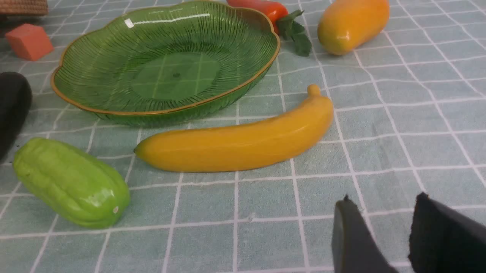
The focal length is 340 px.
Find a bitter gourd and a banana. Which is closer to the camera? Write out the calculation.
Bitter gourd: at (72, 181), depth ~ 24.5 cm
Banana: at (235, 146), depth ~ 27.3 cm
Compare the depths: 24.5 < 27.3
Closer to the camera: bitter gourd
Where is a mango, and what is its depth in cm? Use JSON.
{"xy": [351, 22], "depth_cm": 38.7}
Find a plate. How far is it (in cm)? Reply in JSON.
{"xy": [163, 72], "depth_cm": 42.6}
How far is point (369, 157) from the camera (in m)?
0.293
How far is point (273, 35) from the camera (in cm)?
39.5
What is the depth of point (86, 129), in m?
0.352
